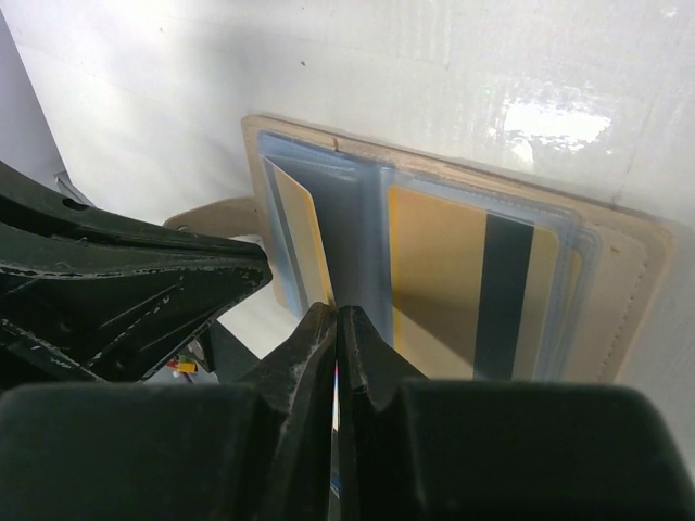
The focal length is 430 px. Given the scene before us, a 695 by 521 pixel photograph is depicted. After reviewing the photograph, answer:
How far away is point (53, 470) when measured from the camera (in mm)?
29

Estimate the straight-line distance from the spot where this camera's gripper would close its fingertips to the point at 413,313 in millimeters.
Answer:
28

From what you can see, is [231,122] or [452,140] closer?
[452,140]

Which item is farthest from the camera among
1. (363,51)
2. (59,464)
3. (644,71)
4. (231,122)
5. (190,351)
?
(190,351)

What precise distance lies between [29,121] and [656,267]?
66.3cm

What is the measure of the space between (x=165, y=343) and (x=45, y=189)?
0.076 meters

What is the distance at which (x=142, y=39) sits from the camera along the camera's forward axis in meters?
0.231

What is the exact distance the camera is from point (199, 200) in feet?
0.869

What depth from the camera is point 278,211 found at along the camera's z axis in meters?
0.192

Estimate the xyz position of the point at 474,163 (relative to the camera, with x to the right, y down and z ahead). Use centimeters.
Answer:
(3.6, -2.6, 11.9)

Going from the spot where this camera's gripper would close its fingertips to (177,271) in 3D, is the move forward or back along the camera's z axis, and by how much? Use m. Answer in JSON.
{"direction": "forward", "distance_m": 0.022}

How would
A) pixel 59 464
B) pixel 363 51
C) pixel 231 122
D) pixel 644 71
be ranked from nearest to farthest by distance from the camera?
pixel 59 464
pixel 644 71
pixel 363 51
pixel 231 122

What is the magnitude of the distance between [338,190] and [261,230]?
0.235 ft

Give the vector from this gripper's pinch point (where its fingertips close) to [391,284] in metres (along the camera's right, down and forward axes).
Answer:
(0.020, -0.008, 0.008)

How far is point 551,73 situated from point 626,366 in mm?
76

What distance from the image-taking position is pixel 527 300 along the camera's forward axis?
0.118m

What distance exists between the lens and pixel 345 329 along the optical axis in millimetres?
111

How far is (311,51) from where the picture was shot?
0.146m

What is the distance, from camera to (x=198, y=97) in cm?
21.3

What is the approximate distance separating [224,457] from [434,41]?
0.114 metres

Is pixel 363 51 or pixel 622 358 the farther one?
pixel 363 51

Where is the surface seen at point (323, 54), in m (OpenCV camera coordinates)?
(-0.007, -0.068, 0.142)

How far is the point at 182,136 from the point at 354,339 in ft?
0.634

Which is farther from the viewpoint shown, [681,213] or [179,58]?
[179,58]

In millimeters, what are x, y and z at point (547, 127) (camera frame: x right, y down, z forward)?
(48, -31, 101)

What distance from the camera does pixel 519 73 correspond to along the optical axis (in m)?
0.100

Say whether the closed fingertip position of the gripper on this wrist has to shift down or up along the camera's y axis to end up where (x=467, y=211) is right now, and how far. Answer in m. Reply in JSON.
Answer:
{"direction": "up", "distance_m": 0.032}
